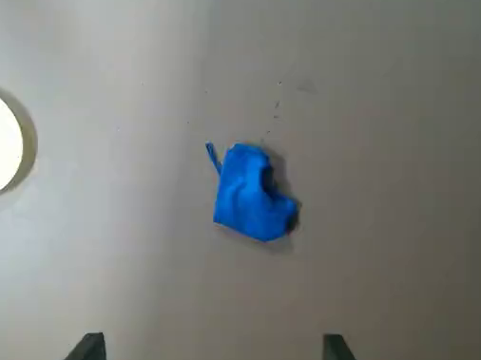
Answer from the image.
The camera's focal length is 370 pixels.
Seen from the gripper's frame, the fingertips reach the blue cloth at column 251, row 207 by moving 0.030 metres to the right, 0.007 metres up and 0.427 metres forward.
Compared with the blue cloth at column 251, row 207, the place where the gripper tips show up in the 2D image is lower.
